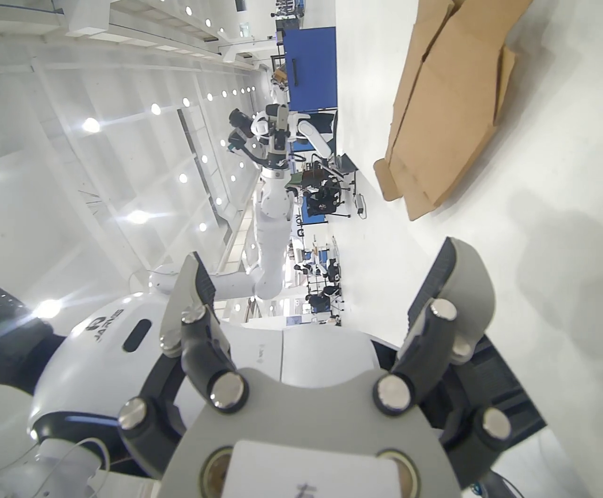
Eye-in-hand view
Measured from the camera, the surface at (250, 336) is 47.9 cm away.
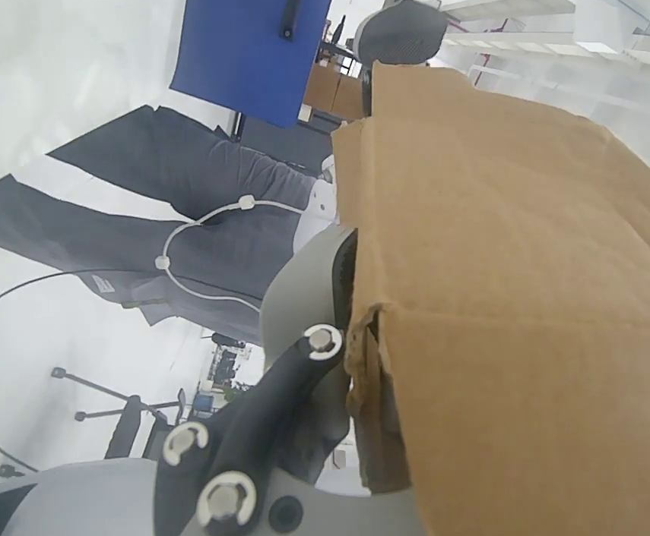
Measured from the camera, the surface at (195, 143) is 87.9 cm away.
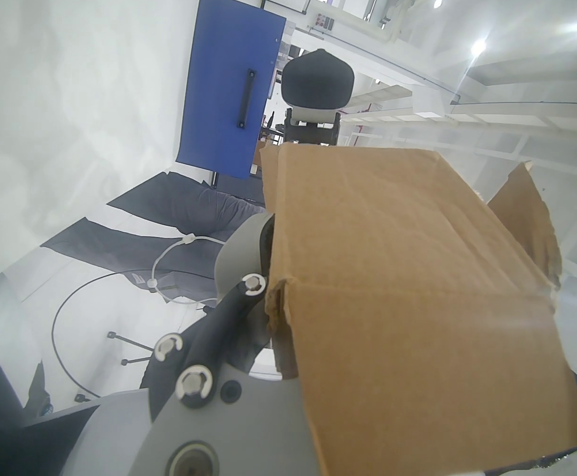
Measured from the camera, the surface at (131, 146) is 32.5 cm away.
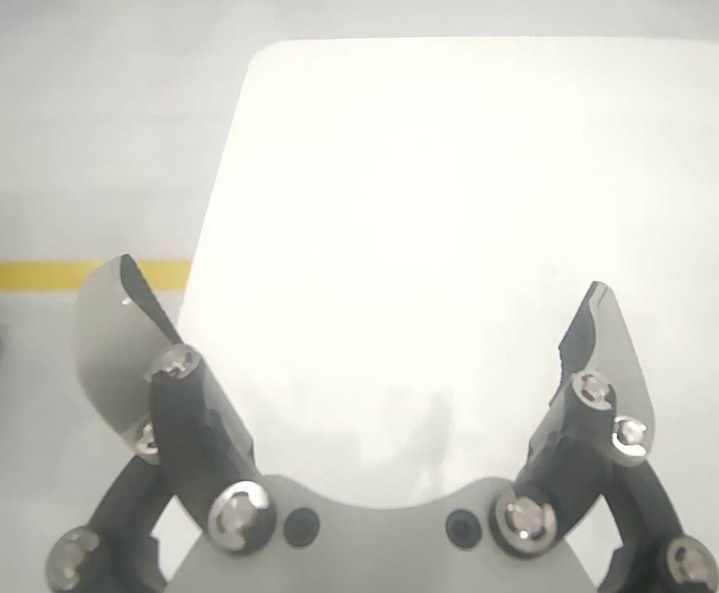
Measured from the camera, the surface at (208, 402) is 8.3 cm away.
